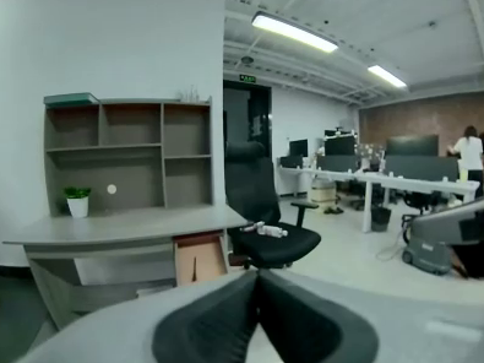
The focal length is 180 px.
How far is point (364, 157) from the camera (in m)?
2.207
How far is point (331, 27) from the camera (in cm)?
199.8
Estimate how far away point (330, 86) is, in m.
3.900
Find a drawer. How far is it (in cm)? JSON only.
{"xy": [200, 256], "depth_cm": 69.8}
